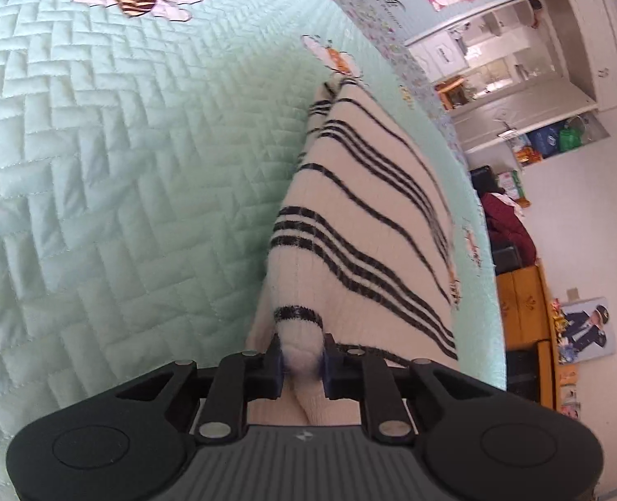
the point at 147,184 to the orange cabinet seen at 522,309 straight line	1675 millimetres
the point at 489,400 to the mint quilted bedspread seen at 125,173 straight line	183 millimetres
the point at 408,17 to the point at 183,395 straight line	2523 millimetres
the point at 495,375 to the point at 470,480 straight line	782 millimetres
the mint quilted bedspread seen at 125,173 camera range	138 millimetres
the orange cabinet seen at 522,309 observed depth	1272 millimetres
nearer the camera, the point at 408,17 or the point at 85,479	the point at 85,479
